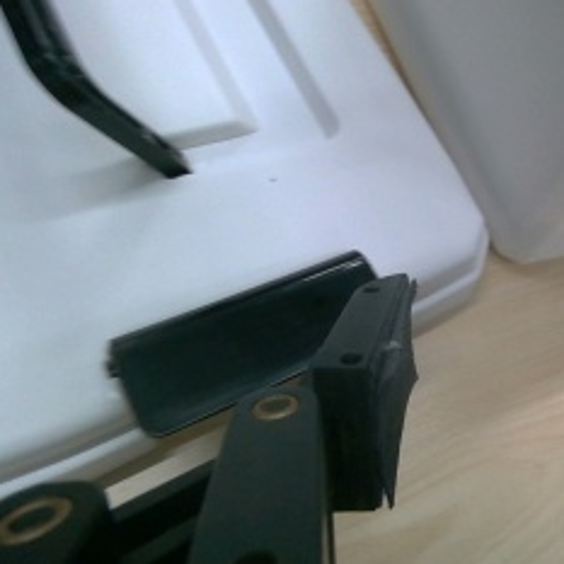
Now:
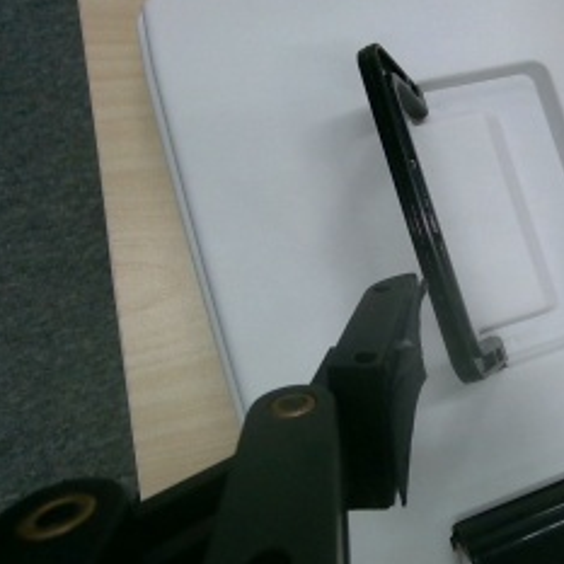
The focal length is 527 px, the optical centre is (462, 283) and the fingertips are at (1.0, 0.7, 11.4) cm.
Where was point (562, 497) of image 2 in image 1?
[260, 292]
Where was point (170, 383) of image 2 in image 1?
out of view
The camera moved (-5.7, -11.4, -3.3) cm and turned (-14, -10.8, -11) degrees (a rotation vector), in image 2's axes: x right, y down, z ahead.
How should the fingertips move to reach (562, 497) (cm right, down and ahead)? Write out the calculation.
In image 1: (260, 292)
Lens distortion: small
Corrected for the turn = (260, 292) rotated by (14, 10.8, 11) degrees = (377, 135)
Parallax in y = 135 - 497 = -362 px
Pixels from centre = 135 - 283 = -148 px
Depth = (focal length * move down - pixels from centre * move ahead) / parallax = (527 * (-11.4) - (-148) * (-3.3)) / (-362) = (-6007.8 - 488.4) / (-362) = -6496.2 / (-362) = 17.9 cm
Right of the camera = (x - centre x) * depth / focal length = (562 - 462) * 17.9 / 527 = 3.4 cm
Down from the camera = (y - centre y) * depth / focal length = (497 - 283) * 17.9 / 527 = 7.3 cm
Offset = (right, down, depth) - fingertips = (3.4, 7.3, 17.9) - (1.0, 0.7, 11.4) = (2.4, 6.6, 6.5) cm
Between the fingers? no
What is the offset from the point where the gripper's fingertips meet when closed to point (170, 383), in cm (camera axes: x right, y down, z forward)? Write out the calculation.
In image 1: out of view, so can't triangulate
Depth by eye ~ 19.0 cm
Right of the camera = (x - centre x) * depth / focal length = (170 - 462) * 19.0 / 527 = -10.5 cm
Down from the camera = (y - centre y) * depth / focal length = (383 - 283) * 19.0 / 527 = 3.6 cm
Offset = (right, down, depth) - fingertips = (-10.5, 3.6, 19.0) - (1.0, 0.7, 11.4) = (-11.5, 2.9, 7.6) cm
Between the fingers? no
